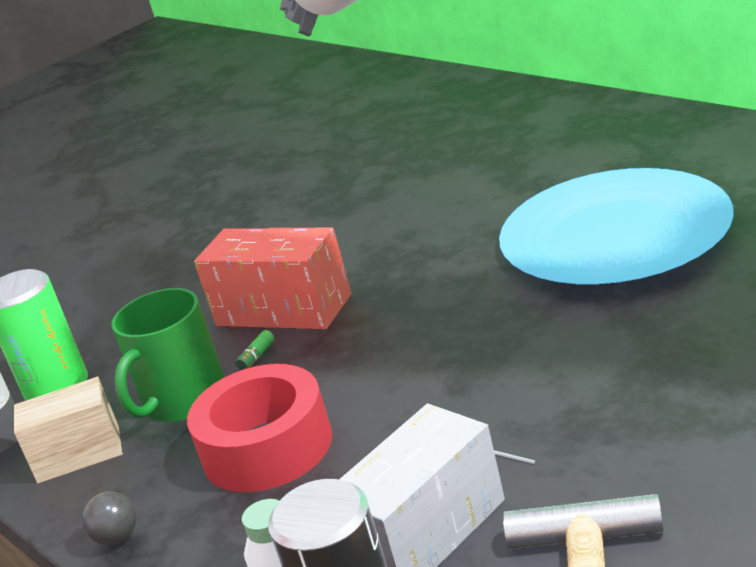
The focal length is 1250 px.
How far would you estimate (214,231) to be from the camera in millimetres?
1481

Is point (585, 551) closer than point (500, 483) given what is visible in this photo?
Yes

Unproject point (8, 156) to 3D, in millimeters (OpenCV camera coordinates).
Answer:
(-549, -189, 1867)

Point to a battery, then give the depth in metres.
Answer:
(254, 350), 1.206 metres

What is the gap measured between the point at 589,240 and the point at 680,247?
99mm

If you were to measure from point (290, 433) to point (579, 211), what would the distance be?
1.487 ft

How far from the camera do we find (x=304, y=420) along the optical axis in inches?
40.48

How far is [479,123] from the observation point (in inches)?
62.19

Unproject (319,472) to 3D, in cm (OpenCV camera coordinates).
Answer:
(-4.8, 15.7, 103.7)

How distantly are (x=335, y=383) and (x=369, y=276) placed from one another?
0.19m

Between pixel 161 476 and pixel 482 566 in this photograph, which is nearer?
pixel 482 566

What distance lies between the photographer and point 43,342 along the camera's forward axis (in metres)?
1.19

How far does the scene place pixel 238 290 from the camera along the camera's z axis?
49.12 inches

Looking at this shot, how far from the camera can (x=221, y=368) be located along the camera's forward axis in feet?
3.88

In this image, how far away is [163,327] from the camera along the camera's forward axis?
1191mm

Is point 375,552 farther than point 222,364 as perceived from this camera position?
No

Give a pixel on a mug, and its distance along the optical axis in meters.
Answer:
[164,354], 1.117 meters

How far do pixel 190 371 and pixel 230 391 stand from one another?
6.1 cm

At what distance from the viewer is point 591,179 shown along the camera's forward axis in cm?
134.8
